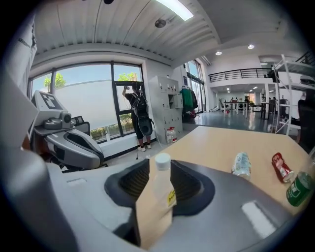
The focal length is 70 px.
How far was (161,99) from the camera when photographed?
180.2cm

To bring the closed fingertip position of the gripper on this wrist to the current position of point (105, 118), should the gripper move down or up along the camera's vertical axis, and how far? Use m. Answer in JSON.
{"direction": "up", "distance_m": 0.243}

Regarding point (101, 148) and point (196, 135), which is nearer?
point (196, 135)

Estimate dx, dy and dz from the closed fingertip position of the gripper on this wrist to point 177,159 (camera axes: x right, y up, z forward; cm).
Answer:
(10.0, -12.3, 25.7)

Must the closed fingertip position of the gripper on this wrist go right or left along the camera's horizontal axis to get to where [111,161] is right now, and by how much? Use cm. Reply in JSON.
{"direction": "left", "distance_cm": 117.0}

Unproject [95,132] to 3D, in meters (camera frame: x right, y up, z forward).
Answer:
(-1.693, -0.187, 1.586)

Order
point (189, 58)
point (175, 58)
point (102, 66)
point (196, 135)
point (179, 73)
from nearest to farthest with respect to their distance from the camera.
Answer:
point (196, 135), point (102, 66), point (189, 58), point (175, 58), point (179, 73)

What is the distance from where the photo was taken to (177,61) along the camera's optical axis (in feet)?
7.475

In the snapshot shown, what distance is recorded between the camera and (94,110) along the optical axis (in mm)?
1518

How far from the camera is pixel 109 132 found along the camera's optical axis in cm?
180.0

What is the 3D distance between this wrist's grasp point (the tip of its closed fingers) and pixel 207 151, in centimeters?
39.9

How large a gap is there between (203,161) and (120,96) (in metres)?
2.254

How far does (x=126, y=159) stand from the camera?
159.1 cm

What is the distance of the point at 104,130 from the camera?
5.651 ft

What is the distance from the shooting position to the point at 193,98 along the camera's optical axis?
279.7 centimetres

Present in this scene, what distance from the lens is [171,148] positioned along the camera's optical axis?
1.517 feet

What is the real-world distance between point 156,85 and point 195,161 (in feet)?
6.223

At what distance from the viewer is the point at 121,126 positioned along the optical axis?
196.9cm

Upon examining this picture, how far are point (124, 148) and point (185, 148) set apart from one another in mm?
1863

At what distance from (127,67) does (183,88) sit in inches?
82.09

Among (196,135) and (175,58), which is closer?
(196,135)

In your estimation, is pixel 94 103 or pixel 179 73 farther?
pixel 179 73

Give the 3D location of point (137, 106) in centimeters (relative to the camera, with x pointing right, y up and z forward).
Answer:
(-48.5, 39.8, 148.9)

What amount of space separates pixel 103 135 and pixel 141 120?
1.191m

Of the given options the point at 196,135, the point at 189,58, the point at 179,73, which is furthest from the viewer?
the point at 179,73

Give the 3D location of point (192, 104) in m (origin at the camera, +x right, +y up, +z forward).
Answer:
(1.261, 0.777, 2.699)

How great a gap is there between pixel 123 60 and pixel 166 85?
1.490 meters
